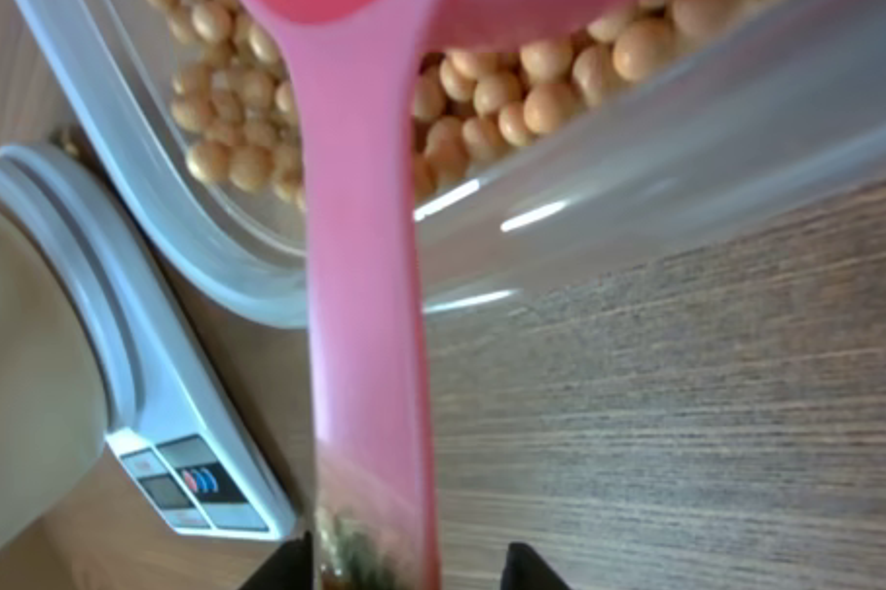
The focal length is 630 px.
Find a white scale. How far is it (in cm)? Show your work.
Position in the image: (178, 439)
Opposite edges: (13, 147), (236, 535)
Size in pixels = sqrt((236 - 13)^2 + (535 - 147)^2) = 448 px
True size ≈ 20.8 cm
Distance from the camera = focal length * true size / size in pixels = 630 * 20.8 / 448 = 29.2 cm
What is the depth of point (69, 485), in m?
0.277
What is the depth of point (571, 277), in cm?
14.0
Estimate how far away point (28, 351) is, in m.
0.238
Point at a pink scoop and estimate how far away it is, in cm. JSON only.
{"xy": [357, 36], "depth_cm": 5.8}
